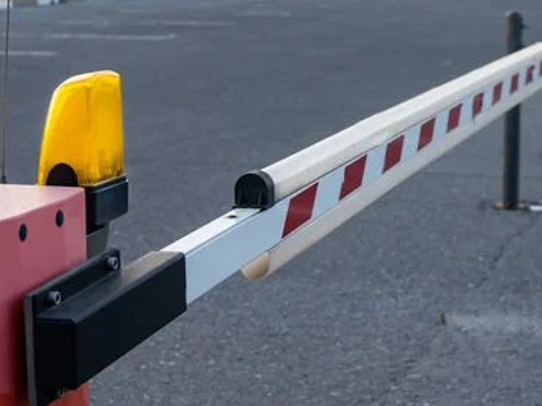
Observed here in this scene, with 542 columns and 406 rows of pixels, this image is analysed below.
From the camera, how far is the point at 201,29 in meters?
19.6

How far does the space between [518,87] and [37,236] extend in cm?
428

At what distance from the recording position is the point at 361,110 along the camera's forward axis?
11.1 m

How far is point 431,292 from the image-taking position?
5501 mm

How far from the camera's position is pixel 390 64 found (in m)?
14.9

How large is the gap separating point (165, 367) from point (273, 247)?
1.74 m

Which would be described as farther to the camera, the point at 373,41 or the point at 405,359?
the point at 373,41

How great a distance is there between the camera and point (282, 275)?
5.71m

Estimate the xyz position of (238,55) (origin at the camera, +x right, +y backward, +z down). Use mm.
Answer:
(-348, -15770, -1571)

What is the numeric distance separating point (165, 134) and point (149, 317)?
7.46m

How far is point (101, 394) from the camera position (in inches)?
165

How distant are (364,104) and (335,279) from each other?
594 cm

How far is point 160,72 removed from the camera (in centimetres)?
1380

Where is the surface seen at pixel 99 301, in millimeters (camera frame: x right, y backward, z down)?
(-225, -1941, 130)

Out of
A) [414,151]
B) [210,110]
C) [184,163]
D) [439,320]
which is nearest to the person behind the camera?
[414,151]

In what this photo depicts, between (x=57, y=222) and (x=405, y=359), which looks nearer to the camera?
(x=57, y=222)

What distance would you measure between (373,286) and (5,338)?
385 centimetres

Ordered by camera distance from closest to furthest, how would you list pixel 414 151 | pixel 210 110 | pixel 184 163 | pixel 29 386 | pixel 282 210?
1. pixel 29 386
2. pixel 282 210
3. pixel 414 151
4. pixel 184 163
5. pixel 210 110

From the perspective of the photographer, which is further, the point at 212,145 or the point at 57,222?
the point at 212,145

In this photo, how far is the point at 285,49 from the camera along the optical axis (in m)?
16.6

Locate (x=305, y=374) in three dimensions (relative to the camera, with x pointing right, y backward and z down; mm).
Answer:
(102, -4432, 513)

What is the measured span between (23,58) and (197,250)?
1310 centimetres

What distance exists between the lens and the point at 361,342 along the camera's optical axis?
4.79 m
